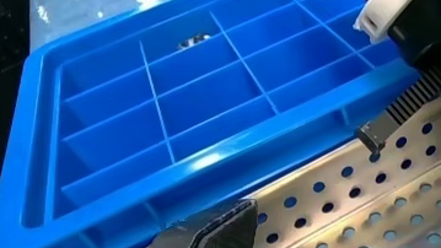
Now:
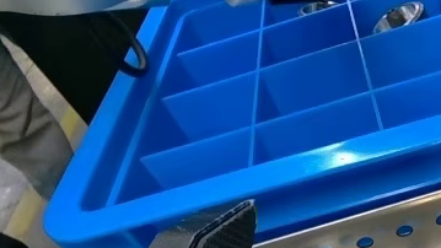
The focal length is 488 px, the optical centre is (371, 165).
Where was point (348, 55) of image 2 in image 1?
[234, 73]
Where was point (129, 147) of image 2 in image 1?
[48, 179]
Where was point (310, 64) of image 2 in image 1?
[203, 84]
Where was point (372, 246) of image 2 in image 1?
[296, 205]
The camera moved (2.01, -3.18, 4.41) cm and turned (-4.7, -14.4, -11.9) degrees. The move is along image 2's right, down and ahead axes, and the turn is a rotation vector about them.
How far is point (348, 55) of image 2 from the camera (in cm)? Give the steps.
In image 1: (234, 73)
Lens distortion: small
With the camera's turn undone = (234, 73) rotated by (4.7, 14.4, 11.9) degrees = (383, 21)
Disparity in x = 383 - 348 = 35 px
Pixels from centre = 383 - 371 = 12 px
Depth = (focal length × move right - pixels from centre × move ahead) / disparity = (488 × 2.01 - 12 × 4.41) / 35 = (980.88 - 52.92) / 35 = 927.96 / 35 = 26.5 cm
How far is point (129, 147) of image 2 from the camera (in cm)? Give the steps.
In image 1: (48, 179)
Lens distortion: small
With the camera's turn undone = (48, 179) rotated by (4.7, 14.4, 11.9) degrees = (207, 92)
Disparity in x = 207 - 129 = 78 px
Pixels from centre = 207 - 371 = -164 px
Depth = (focal length × move right - pixels from centre × move ahead) / disparity = (488 × 2.01 - (-164) × 4.41) / 78 = (980.88 - (-723.24)) / 78 = 1704.12 / 78 = 21.8 cm
